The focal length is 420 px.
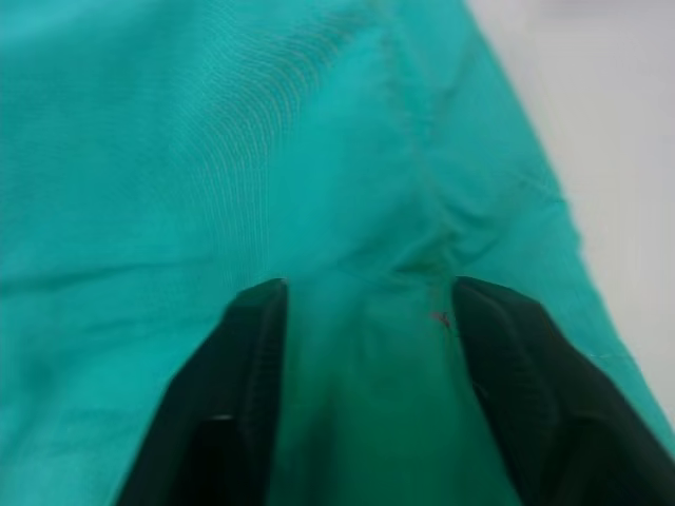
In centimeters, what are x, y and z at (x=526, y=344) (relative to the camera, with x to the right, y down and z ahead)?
(3.1, 1.5, 6.8)

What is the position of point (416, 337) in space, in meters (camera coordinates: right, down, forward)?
(0.019, 0.021, 0.101)

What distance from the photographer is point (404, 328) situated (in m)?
0.102

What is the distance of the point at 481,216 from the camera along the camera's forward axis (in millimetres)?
107

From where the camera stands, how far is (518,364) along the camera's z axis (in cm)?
6.9

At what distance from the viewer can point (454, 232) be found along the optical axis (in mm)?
105

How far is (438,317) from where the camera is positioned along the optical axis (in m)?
0.102

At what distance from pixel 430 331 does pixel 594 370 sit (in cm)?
3.9

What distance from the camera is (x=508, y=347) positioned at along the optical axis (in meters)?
0.072

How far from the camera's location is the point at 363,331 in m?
0.102

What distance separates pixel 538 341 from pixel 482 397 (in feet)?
0.071

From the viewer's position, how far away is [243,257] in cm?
10.7

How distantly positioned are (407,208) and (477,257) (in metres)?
0.023

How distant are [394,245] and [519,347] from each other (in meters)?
0.043

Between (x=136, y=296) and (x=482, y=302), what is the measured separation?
0.083m

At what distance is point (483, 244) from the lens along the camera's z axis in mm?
108

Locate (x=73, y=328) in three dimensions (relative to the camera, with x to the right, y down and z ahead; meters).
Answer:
(-0.066, 0.019, 0.103)
